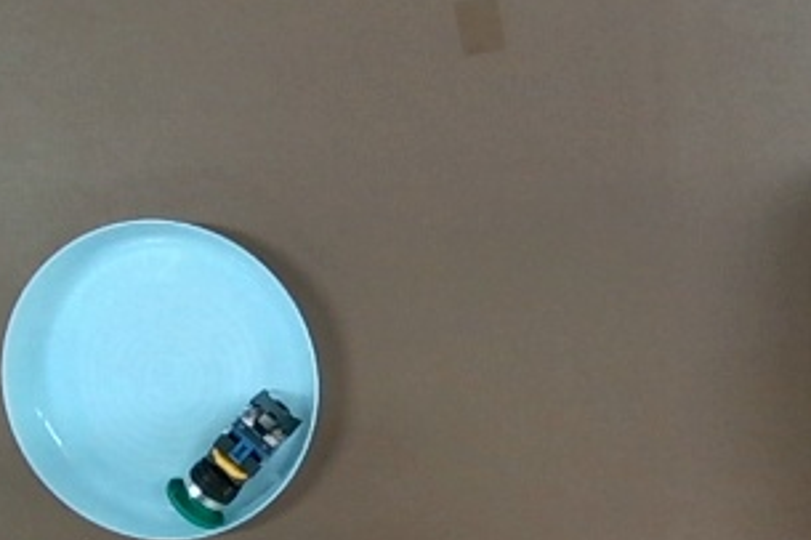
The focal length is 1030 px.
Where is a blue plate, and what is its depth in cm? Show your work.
Location: (144, 336)
Edges: (159, 222), (159, 538)
Size in the image = 538 - 222 = 316 px
Real size: about 18.2 cm
Depth = focal length * real size / size in the image = 1030 * 18.2 / 316 = 59.3 cm
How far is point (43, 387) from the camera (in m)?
0.60
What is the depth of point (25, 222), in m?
0.59
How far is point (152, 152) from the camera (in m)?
0.58
